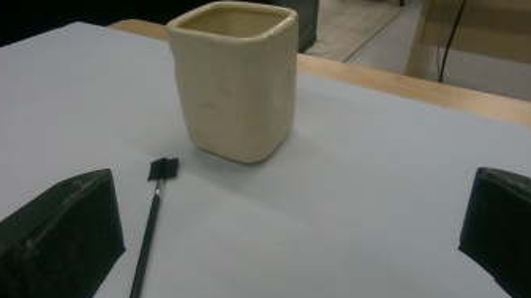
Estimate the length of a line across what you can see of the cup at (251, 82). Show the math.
Actual span ~ 9.5 cm
Edge pixels: (176, 82), (294, 82)
Span in the image = 294 - 176 = 118 px
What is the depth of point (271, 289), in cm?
21.0
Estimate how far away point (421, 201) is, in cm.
25.9
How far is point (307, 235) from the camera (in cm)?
23.9
